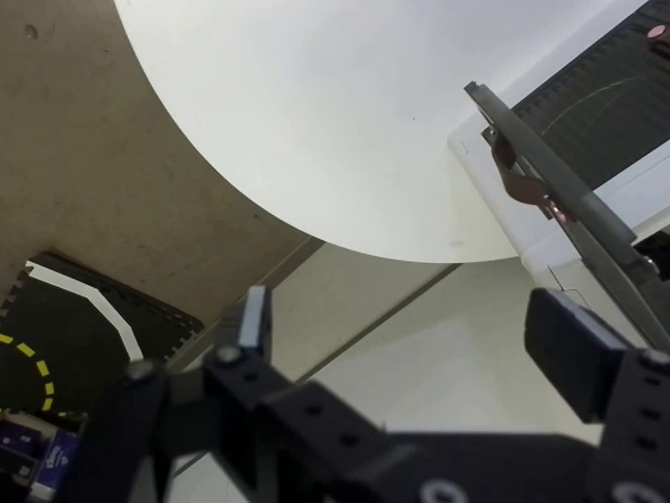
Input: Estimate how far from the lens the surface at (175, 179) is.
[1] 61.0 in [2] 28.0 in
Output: [1] 61.0 in
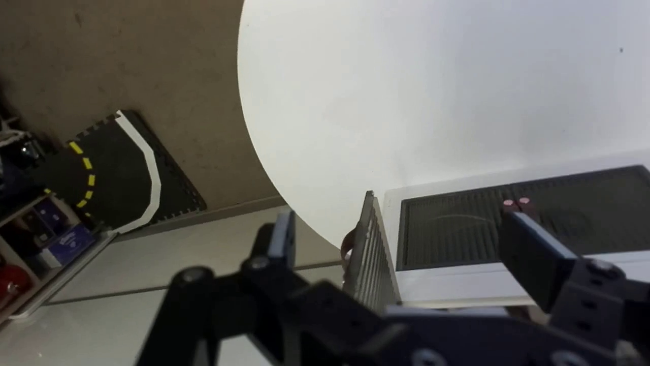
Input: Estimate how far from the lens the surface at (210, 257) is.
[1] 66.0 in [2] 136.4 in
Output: [1] 66.0 in
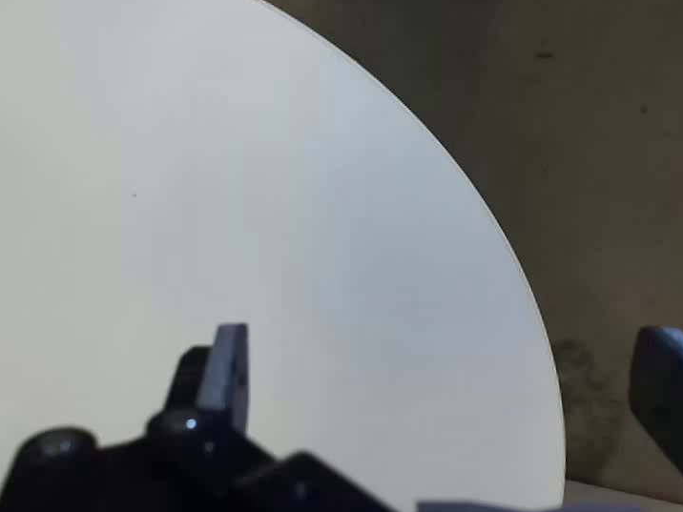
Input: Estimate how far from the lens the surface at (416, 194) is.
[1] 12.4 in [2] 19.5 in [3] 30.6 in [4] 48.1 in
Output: [2] 19.5 in
